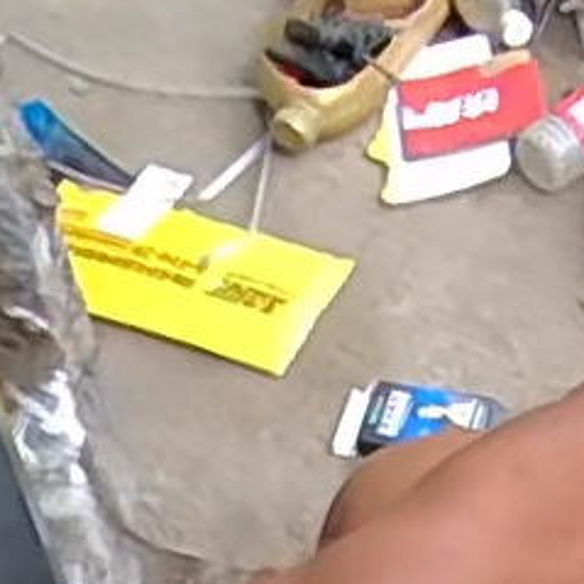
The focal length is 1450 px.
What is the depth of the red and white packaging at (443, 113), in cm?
151.1
